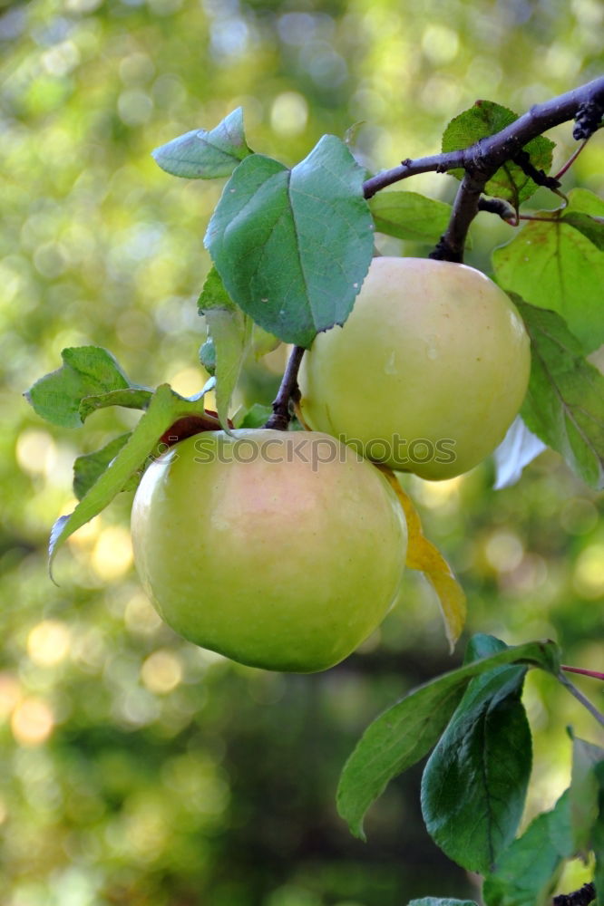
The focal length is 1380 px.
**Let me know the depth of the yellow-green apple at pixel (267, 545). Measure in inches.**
13.8

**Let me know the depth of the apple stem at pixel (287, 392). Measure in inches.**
15.3

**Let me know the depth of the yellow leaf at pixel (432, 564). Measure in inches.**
16.5

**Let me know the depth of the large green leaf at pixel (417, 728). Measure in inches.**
14.3

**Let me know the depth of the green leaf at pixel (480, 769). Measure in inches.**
14.4

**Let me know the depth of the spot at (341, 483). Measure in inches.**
14.3

